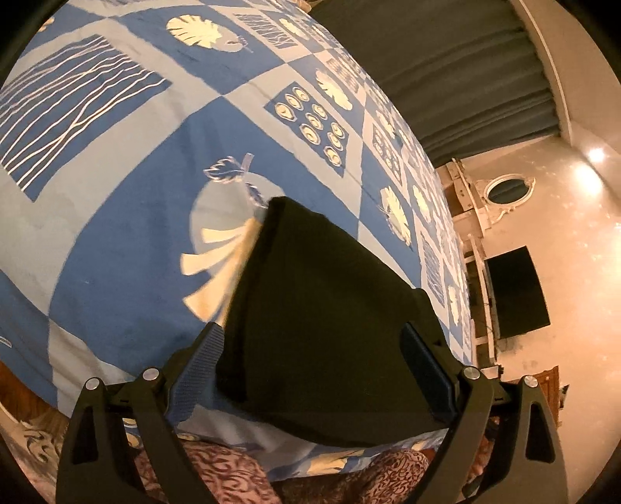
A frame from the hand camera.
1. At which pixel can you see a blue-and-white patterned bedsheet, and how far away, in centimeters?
<128, 175>, 11.1 centimeters
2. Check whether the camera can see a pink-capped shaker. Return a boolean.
false
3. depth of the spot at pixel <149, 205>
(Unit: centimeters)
11.9 centimeters
